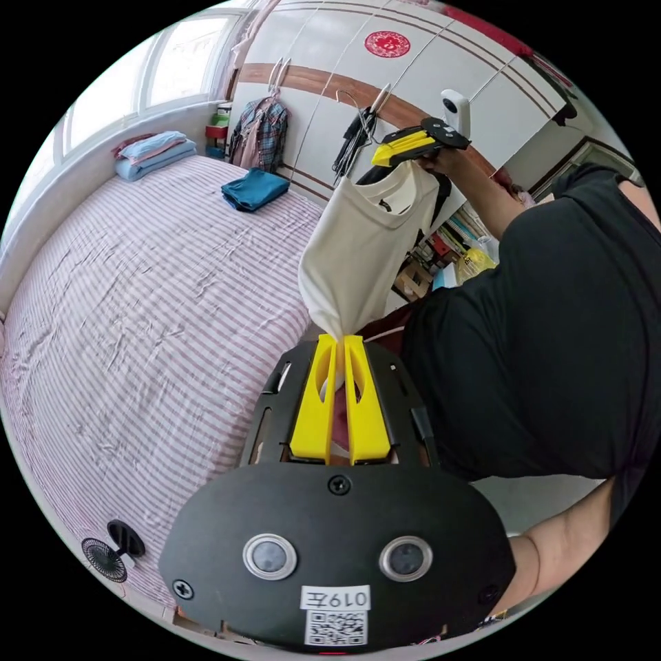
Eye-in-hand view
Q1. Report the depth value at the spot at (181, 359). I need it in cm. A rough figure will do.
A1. 70 cm.

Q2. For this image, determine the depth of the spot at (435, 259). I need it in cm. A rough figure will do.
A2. 247 cm.

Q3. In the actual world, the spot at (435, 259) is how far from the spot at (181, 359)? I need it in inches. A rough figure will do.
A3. 119 in.

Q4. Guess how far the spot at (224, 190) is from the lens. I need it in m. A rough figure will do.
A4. 1.03 m.

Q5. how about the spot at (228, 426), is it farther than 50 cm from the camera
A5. Yes.

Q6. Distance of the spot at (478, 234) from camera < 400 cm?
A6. Yes.

